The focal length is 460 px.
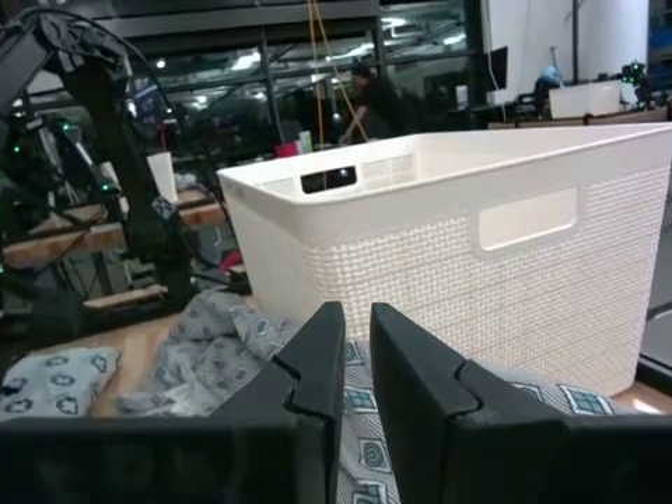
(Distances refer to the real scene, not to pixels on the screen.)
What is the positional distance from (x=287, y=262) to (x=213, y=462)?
280mm

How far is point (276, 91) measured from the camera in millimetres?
4587

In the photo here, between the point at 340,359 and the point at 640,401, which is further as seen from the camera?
the point at 640,401

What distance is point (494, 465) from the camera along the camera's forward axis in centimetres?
5.1

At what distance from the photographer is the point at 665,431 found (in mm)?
37

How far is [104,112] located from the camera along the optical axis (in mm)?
599

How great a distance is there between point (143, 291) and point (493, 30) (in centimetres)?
483.9

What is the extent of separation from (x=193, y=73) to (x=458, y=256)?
4.67 m

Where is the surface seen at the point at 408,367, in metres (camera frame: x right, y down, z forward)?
(0.012, 0.019, 0.077)

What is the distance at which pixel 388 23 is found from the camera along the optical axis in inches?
187.61

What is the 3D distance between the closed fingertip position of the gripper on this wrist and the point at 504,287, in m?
0.22

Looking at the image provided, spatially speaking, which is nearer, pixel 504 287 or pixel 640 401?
pixel 504 287

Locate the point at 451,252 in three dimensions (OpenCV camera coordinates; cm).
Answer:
(6.9, 0.0, 27.5)

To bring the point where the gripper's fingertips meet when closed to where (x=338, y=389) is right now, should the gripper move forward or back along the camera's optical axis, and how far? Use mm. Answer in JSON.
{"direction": "back", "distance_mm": 36}

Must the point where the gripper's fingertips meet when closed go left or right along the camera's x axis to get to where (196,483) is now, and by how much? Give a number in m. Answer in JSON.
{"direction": "left", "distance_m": 0.018}

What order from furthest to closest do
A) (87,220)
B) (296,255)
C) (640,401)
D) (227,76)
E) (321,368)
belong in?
(227,76) > (87,220) > (640,401) > (296,255) > (321,368)

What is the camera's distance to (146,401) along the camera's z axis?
0.44 m

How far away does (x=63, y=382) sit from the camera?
0.47m

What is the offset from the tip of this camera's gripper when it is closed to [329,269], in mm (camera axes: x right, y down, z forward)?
(-11, -9, 146)

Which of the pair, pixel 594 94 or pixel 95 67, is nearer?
pixel 95 67

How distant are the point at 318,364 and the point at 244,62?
16.029ft

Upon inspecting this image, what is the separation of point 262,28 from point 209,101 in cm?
89.8

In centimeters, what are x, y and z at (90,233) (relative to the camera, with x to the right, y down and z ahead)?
(-87.8, -6.8, 159.5)

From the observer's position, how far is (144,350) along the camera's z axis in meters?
0.61

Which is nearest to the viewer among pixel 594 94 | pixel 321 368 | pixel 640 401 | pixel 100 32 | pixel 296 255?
pixel 321 368

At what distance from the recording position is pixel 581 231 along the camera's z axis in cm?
31.5

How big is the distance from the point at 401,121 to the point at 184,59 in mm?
2238
